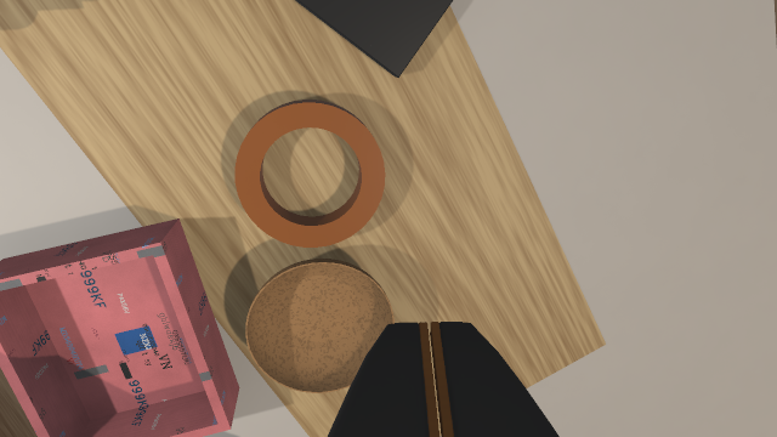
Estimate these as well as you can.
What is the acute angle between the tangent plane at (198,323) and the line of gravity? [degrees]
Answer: 1°.
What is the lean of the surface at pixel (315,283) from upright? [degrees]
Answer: 89°.
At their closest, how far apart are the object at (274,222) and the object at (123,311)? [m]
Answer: 0.055 metres.
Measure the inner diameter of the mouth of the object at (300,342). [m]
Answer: 0.115 metres.
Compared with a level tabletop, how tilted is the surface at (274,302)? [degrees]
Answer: 34°.
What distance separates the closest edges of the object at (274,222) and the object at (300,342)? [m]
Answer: 0.009 metres.
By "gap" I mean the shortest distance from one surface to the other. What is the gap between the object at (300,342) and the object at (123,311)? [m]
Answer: 0.030 metres.
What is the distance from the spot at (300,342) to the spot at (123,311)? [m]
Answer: 0.147 metres.
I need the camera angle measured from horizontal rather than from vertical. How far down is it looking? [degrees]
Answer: 70°.
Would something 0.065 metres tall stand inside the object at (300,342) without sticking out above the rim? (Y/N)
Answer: N.
